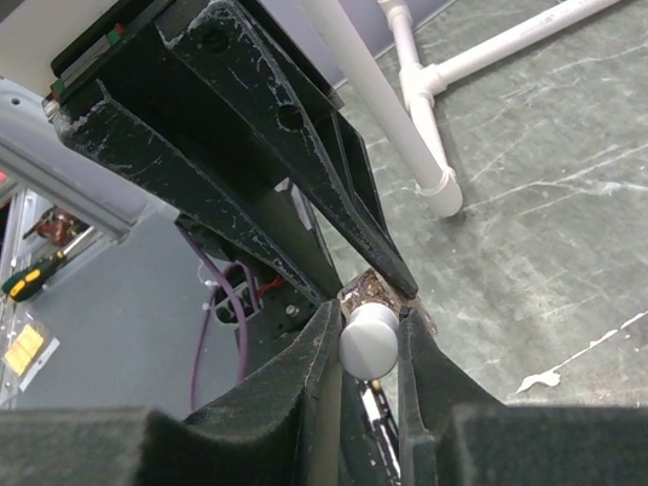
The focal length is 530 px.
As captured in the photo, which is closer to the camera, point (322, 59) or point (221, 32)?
point (221, 32)

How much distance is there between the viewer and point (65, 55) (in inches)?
6.51

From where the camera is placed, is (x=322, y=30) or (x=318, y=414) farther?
(x=322, y=30)

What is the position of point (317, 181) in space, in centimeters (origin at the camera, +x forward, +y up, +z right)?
(18.2, 2.1, -0.2)

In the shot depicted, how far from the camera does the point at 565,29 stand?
0.556 metres

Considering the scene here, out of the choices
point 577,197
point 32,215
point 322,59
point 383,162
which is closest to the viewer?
point 577,197

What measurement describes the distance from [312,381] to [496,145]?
1.608ft

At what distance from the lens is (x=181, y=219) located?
51.9 centimetres

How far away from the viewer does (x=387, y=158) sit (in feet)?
2.015

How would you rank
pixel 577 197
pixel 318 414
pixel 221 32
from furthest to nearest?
pixel 577 197, pixel 221 32, pixel 318 414

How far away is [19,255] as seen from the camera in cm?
104.5

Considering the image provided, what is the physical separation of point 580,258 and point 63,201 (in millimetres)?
700

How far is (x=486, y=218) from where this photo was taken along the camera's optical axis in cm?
48.8

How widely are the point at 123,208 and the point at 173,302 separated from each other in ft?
0.772

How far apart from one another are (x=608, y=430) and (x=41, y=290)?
101.3cm

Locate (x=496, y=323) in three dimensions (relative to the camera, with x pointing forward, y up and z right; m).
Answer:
(0.428, -0.068, 0.146)

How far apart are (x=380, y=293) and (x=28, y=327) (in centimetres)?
84.1

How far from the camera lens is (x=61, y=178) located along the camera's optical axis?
0.786 metres

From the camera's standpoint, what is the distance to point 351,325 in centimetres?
13.2

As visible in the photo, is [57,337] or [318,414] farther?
[57,337]

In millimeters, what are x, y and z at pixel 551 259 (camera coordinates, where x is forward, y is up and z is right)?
(427, -14, 195)

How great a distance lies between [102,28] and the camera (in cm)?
16.3

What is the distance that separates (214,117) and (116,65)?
1.52 inches
